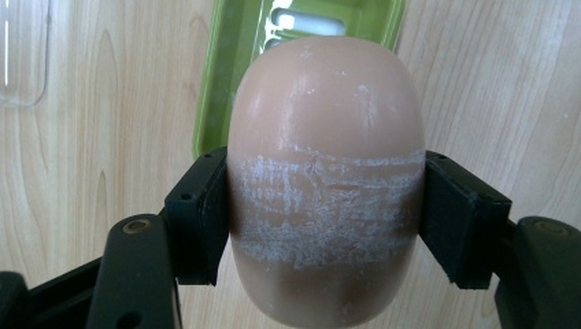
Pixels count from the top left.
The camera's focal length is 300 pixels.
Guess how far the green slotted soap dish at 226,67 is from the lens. 0.163 m
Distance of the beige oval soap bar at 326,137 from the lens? 0.064 m
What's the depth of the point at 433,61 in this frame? 0.170 m
